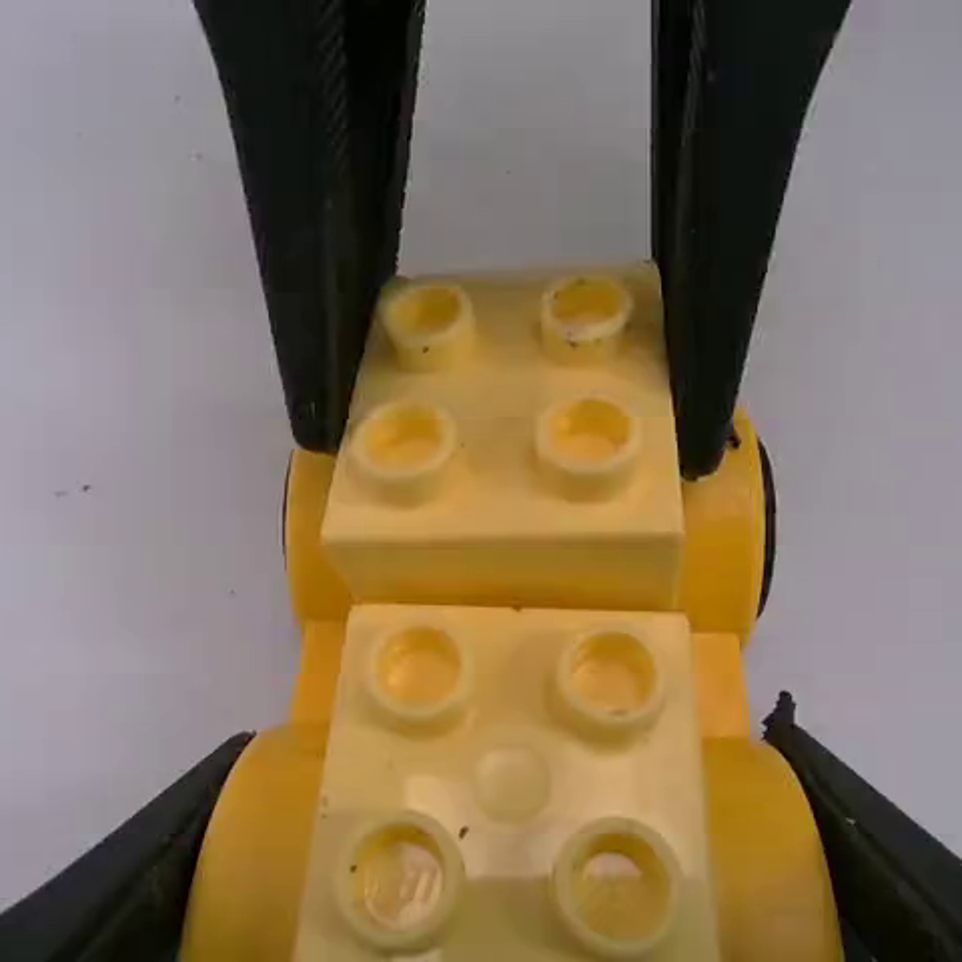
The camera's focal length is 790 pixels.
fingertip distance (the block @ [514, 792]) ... 0.03 meters
